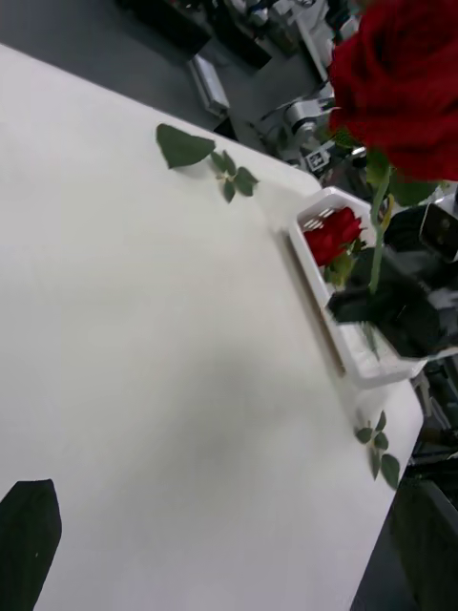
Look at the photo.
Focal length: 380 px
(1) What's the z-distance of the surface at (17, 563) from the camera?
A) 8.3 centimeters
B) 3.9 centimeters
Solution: A
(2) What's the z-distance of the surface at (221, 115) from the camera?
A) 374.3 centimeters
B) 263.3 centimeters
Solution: B
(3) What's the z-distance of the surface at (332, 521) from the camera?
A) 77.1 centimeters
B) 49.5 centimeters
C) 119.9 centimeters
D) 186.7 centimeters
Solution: B
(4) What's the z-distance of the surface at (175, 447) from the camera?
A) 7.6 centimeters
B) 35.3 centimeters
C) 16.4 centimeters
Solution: B
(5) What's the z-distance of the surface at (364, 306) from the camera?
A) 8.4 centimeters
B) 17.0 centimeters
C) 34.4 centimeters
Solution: C
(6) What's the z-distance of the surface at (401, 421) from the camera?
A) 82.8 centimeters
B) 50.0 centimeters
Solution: A
